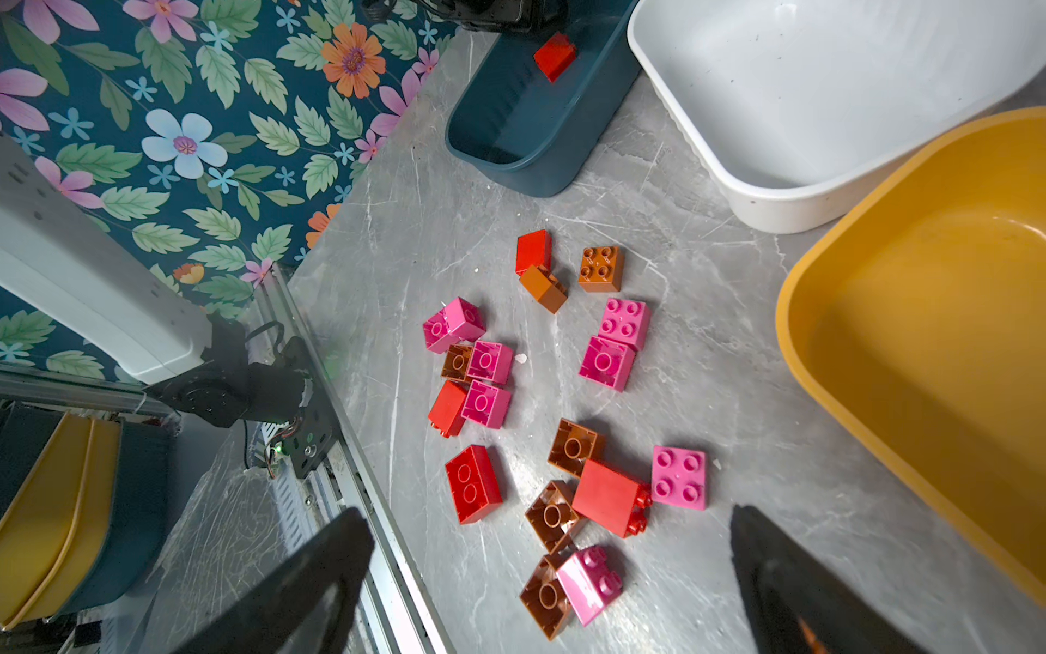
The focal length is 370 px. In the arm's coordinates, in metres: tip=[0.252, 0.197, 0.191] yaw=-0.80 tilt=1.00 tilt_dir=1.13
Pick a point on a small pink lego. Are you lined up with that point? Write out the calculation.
Small pink lego: at (677, 478)
Where the gripper would land, going straight down: (678, 519)
Error right in the image ≈ 0.007 m
Error up in the image ≈ 0.021 m
Image right, in the arm's axes = (cos(yaw), sin(yaw)) = (cos(-0.80), sin(-0.80)) = (0.697, -0.717)
Image up, in the arm's axes = (-sin(yaw), cos(yaw)) = (0.717, 0.697)
Move = error right · image right + error up · image up = 0.007 · (0.697, -0.717) + 0.021 · (0.717, 0.697) = (0.020, 0.010) m
New position = tip + move = (0.252, 0.197) + (0.020, 0.010) = (0.272, 0.207) m
Distance to move = √(0.020² + 0.010²) = 0.022 m
Lined up (within 0.02 m)? 0.022 ≥ 0.02, so no
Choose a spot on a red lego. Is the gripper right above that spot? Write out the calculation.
Red lego: at (470, 473)
Where the gripper would land, going straight down: (678, 519)
Error right in the image ≈ -0.155 m
Error up in the image ≈ 0.028 m
Image right, in the arm's axes = (cos(yaw), sin(yaw)) = (cos(-0.80), sin(-0.80)) = (0.697, -0.717)
Image up, in the arm's axes = (-sin(yaw), cos(yaw)) = (0.717, 0.697)
Move = error right · image right + error up · image up = -0.155 · (0.697, -0.717) + 0.028 · (0.717, 0.697) = (-0.088, 0.131) m
New position = tip + move = (0.252, 0.197) + (-0.088, 0.131) = (0.164, 0.328) m
Distance to move = √((-0.088)² + 0.131²) = 0.158 m
Lined up (within 0.02 m)? 0.158 ≥ 0.02, so no
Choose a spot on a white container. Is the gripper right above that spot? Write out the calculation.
White container: at (804, 91)
Where the gripper would land, going straight down: (678, 519)
Error right in the image ≈ 0.139 m
Error up in the image ≈ 0.279 m
Image right, in the arm's axes = (cos(yaw), sin(yaw)) = (cos(-0.80), sin(-0.80)) = (0.697, -0.717)
Image up, in the arm's axes = (-sin(yaw), cos(yaw)) = (0.717, 0.697)
Move = error right · image right + error up · image up = 0.139 · (0.697, -0.717) + 0.279 · (0.717, 0.697) = (0.297, 0.095) m
New position = tip + move = (0.252, 0.197) + (0.297, 0.095) = (0.549, 0.292) m
Distance to move = √(0.297² + 0.095²) = 0.312 m
Lined up (within 0.02 m)? 0.312 ≥ 0.02, so no
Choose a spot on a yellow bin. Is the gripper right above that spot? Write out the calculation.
Yellow bin: at (913, 303)
Where the gripper would land, going straight down: (678, 519)
Error right in the image ≈ 0.148 m
Error up in the image ≈ 0.106 m
Image right, in the arm's axes = (cos(yaw), sin(yaw)) = (cos(-0.80), sin(-0.80)) = (0.697, -0.717)
Image up, in the arm's axes = (-sin(yaw), cos(yaw)) = (0.717, 0.697)
Move = error right · image right + error up · image up = 0.148 · (0.697, -0.717) + 0.106 · (0.717, 0.697) = (0.179, -0.032) m
New position = tip + move = (0.252, 0.197) + (0.179, -0.032) = (0.431, 0.165) m
Distance to move = √(0.179² + (-0.032)²) = 0.182 m
Lined up (within 0.02 m)? 0.182 ≥ 0.02, so no
